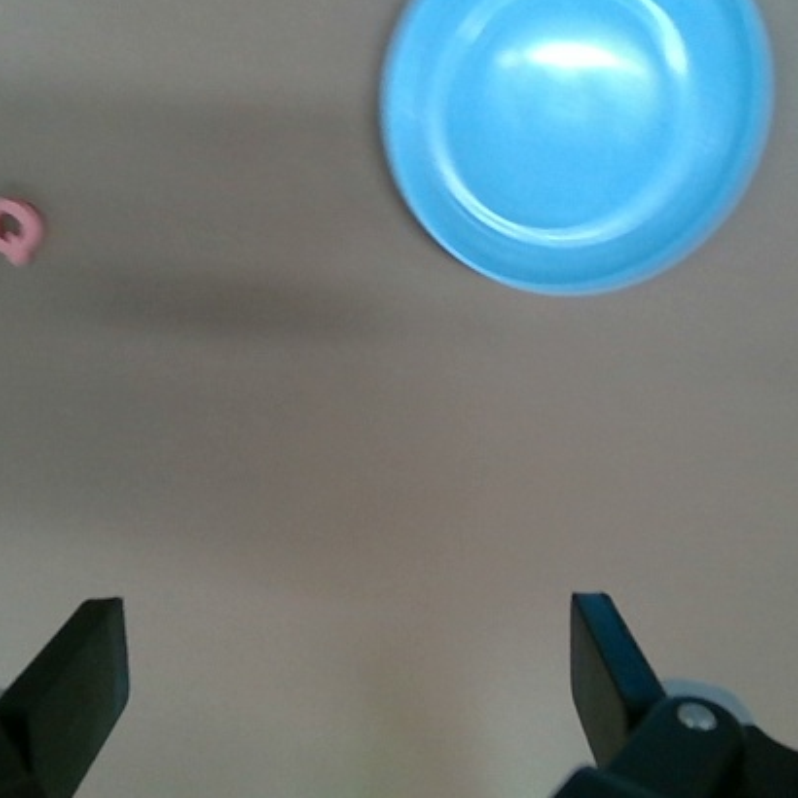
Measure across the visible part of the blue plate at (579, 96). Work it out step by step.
True span ≈ 20.3 cm
Opposite edges: (380, 96), (773, 96)
Apparent span = 773 - 380 = 393 px
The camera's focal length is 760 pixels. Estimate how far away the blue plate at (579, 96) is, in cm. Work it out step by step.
Depth = focal length × true span / apparent span = 760 × 20.3 / 393 = 39.3 cm
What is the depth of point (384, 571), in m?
0.518
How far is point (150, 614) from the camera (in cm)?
53.9
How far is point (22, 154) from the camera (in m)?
0.434
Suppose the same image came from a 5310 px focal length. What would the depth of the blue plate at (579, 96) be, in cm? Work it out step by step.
Depth = focal length × true span / apparent span = 5310 × 20.3 / 393 = 274.3 cm
